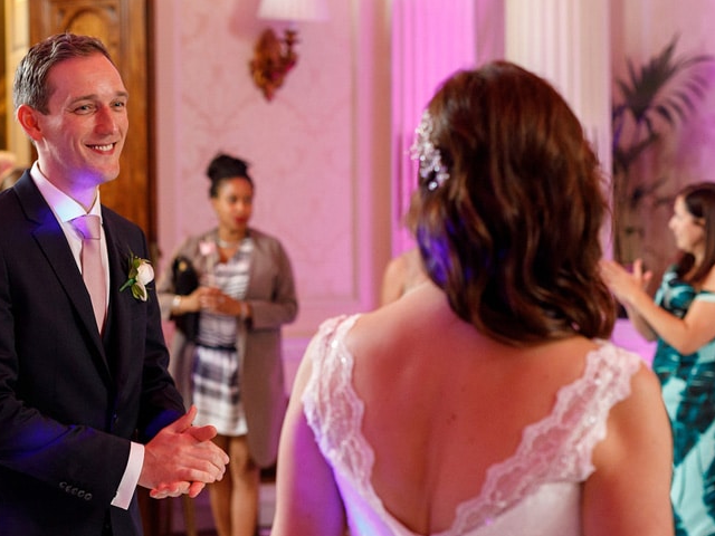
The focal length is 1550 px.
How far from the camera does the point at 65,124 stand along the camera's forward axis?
2657 mm

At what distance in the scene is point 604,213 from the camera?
1689 millimetres

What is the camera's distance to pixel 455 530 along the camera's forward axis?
169cm

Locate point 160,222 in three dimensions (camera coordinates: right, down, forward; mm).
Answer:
(-980, -225, 7706)

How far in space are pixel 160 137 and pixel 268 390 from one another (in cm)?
198

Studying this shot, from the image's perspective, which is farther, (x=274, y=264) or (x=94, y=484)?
(x=274, y=264)

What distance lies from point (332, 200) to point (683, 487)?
357cm

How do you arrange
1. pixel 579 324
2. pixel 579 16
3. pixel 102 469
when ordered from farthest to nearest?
pixel 579 16 > pixel 102 469 > pixel 579 324

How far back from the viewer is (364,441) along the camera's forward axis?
1.72 m

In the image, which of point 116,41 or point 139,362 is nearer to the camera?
point 139,362

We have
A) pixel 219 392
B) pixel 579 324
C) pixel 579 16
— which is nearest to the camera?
pixel 579 324

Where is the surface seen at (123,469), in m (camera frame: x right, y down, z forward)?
(-0.39, 0.33, 2.54)

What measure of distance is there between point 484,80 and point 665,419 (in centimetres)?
41

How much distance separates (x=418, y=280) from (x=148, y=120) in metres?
5.25

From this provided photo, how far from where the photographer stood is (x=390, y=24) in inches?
326

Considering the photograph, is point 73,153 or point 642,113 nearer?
point 73,153

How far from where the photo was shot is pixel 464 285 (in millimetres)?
1651

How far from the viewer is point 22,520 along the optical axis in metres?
2.56

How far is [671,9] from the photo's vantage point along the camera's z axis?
837cm

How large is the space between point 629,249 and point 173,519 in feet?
9.24

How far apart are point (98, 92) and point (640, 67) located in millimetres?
6104

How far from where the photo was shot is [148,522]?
22.4 feet

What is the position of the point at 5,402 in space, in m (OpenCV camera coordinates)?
(-0.57, 0.22, 2.47)
